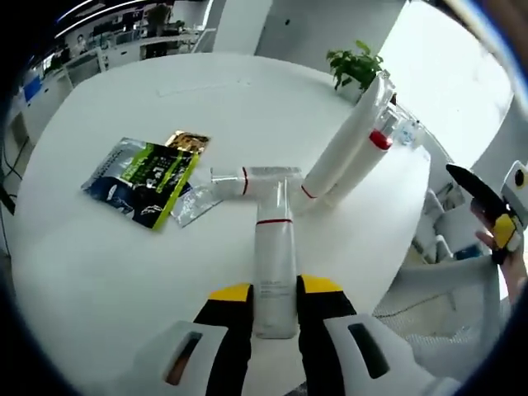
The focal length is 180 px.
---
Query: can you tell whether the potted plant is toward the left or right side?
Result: right
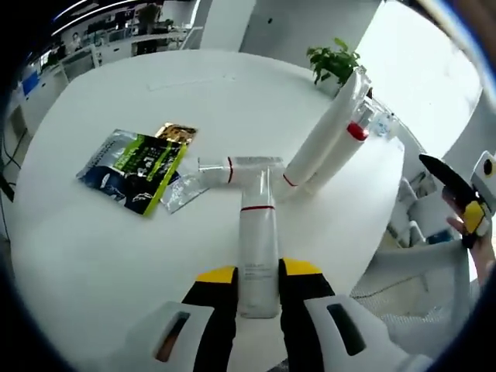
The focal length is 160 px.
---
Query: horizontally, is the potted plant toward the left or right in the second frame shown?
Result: right
